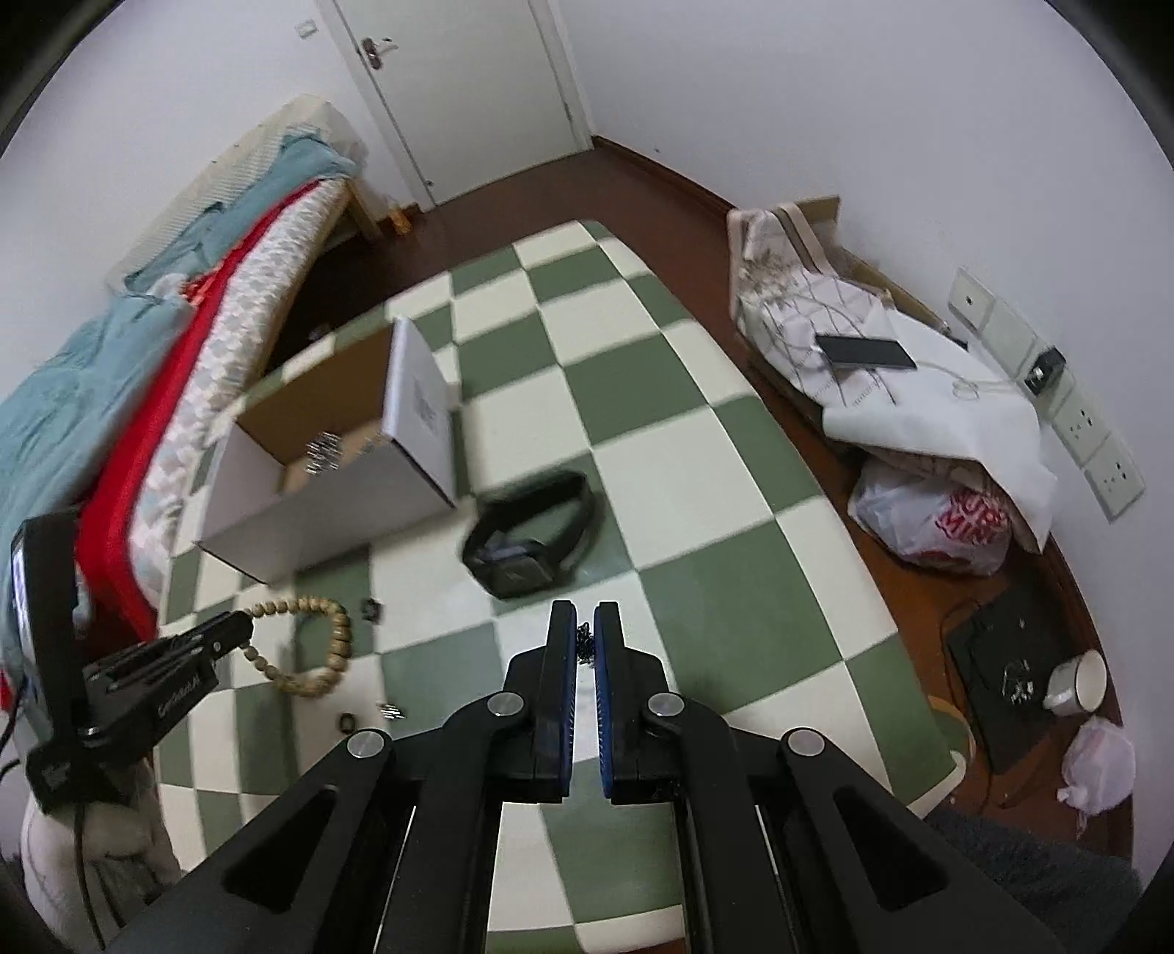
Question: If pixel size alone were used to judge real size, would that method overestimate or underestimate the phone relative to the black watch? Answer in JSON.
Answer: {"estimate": "underestimate"}

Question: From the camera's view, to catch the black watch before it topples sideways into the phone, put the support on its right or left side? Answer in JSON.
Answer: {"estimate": "right"}

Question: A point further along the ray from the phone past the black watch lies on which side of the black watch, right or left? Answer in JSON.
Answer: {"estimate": "left"}

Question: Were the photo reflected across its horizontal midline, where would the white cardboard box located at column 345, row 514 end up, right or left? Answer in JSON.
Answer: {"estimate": "left"}

